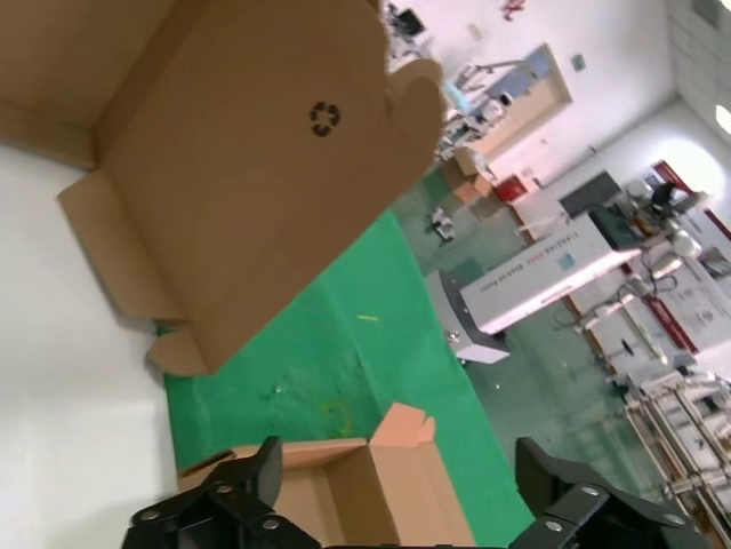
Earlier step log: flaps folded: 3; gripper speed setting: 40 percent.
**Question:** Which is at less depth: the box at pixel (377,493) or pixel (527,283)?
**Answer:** The box at pixel (377,493).

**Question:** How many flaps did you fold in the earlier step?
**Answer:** 3 flaps

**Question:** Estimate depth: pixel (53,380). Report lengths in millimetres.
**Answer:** 297 mm.

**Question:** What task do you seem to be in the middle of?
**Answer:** Handling or folding cardboard packaging

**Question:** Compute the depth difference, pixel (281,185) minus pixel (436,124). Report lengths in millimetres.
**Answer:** 68 mm.

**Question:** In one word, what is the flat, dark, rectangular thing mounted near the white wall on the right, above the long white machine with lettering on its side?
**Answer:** Monitor

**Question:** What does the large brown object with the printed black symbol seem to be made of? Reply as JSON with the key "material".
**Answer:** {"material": "cardboard"}

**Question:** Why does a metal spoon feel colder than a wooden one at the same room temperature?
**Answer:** Metal conducts heat away from your hand faster than wood does.

